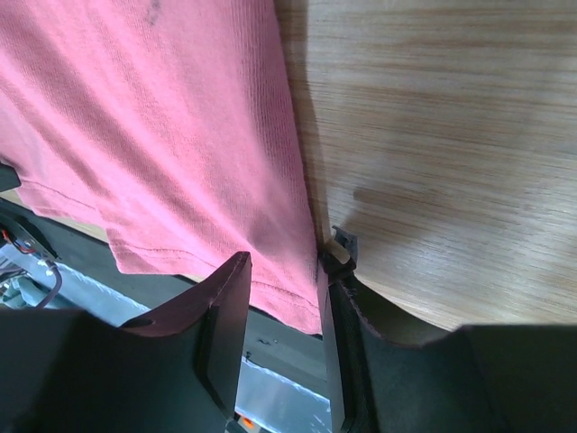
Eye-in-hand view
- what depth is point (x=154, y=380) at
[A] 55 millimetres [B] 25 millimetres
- A
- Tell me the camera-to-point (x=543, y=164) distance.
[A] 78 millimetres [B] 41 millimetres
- A
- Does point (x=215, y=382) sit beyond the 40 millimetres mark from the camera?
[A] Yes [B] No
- A
